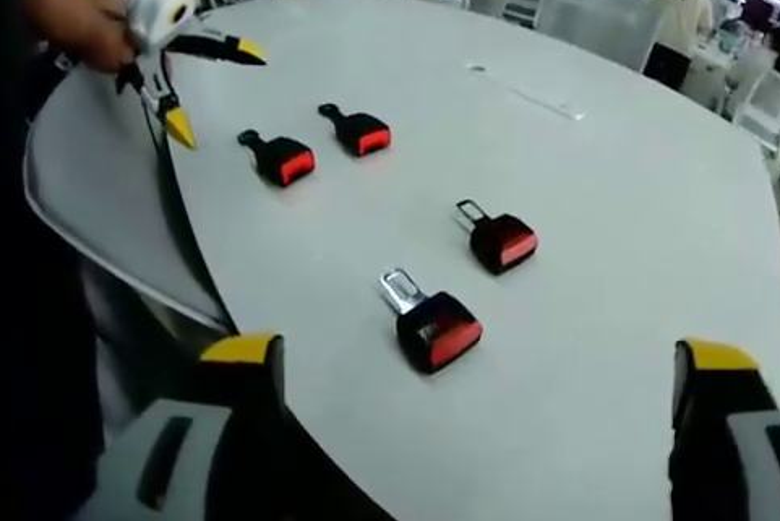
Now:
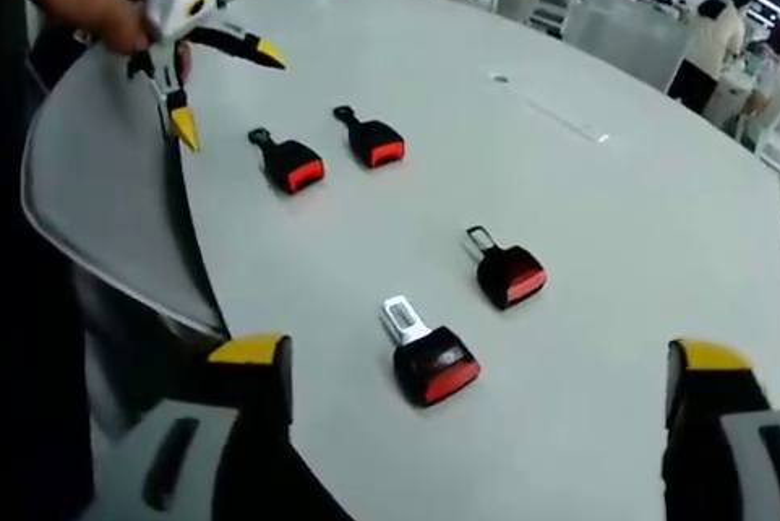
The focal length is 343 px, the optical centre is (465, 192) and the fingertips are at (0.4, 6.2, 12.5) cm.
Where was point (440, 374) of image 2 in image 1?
[443, 338]
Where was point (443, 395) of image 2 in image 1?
[448, 359]
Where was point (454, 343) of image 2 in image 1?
[455, 306]
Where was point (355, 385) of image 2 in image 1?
[360, 357]
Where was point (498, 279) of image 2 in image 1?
[491, 246]
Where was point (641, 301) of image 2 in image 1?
[632, 265]
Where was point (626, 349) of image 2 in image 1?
[624, 314]
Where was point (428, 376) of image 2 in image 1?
[432, 342]
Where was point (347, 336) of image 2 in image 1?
[347, 312]
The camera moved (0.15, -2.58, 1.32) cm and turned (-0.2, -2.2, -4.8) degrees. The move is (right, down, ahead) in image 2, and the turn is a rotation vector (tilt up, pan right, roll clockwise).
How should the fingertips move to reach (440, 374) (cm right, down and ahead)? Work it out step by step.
Match in image 1: (443, 338)
Lens distortion: too large to triangulate
Depth ≈ 20.8 cm
Right of the camera ≈ -1.7 cm
Down from the camera ≈ 12.3 cm
From the fingertips = (right, down, depth) - fingertips = (-1.7, 12.3, 20.8) - (0.4, 6.2, 12.5) = (-2.1, 6.1, 8.3) cm
Between the fingers? no
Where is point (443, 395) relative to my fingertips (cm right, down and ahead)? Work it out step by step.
Match in image 1: (448, 359)
Lens distortion: too large to triangulate
Depth ≈ 20.8 cm
Right of the camera ≈ -1.5 cm
Down from the camera ≈ 14.1 cm
From the fingertips = (right, down, depth) - fingertips = (-1.5, 14.1, 20.8) - (0.4, 6.2, 12.5) = (-1.9, 7.9, 8.3) cm
Between the fingers? no
